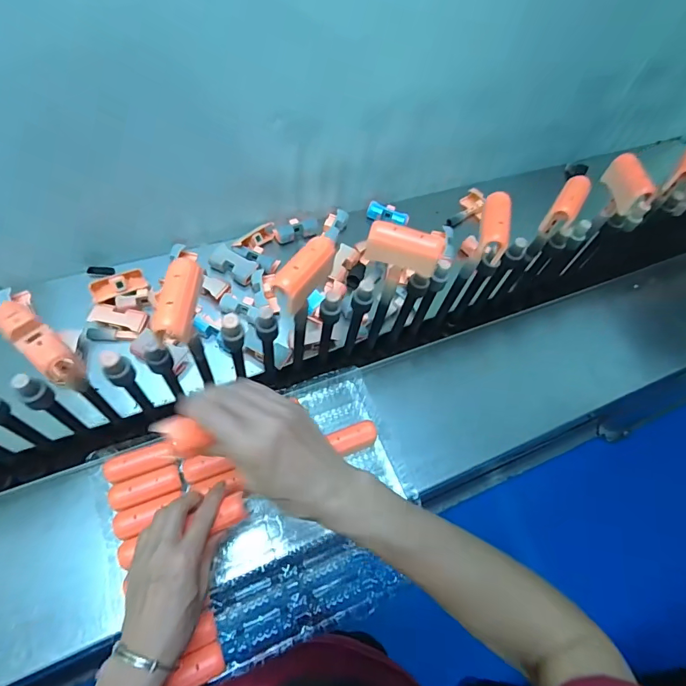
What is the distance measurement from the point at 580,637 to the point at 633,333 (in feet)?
2.548

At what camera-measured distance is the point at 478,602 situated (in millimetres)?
315

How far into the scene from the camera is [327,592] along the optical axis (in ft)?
1.575

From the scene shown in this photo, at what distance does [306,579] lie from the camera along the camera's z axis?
0.487 meters

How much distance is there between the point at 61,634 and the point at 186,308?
1.229 ft

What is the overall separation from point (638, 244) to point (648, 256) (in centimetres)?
5.0

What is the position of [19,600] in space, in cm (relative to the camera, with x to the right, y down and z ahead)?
(-34.9, 27.8, 45.4)

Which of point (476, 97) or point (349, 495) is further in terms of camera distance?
point (476, 97)

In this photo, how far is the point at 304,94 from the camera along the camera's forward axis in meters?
0.632

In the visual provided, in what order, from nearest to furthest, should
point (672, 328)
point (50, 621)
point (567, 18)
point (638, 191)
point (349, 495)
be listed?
1. point (349, 495)
2. point (50, 621)
3. point (638, 191)
4. point (567, 18)
5. point (672, 328)

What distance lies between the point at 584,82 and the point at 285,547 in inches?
36.33

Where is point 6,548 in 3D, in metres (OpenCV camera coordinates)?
(-0.385, 0.235, 0.481)

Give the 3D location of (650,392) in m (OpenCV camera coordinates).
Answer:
(0.942, 0.152, 1.286)

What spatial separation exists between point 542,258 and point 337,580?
520 millimetres

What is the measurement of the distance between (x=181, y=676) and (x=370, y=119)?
2.478 ft

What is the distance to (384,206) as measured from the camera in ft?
2.547

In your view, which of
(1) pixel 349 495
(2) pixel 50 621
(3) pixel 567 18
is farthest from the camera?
(3) pixel 567 18

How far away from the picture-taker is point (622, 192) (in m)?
0.542

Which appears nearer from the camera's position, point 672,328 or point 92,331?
point 92,331

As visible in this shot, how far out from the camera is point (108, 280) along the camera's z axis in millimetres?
617

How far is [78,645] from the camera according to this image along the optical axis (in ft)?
1.423

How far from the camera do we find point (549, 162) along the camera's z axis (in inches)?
35.17
